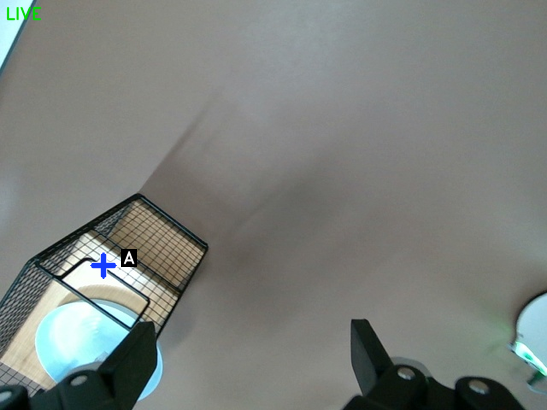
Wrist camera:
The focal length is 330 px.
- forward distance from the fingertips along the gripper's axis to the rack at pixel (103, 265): 26.1 cm
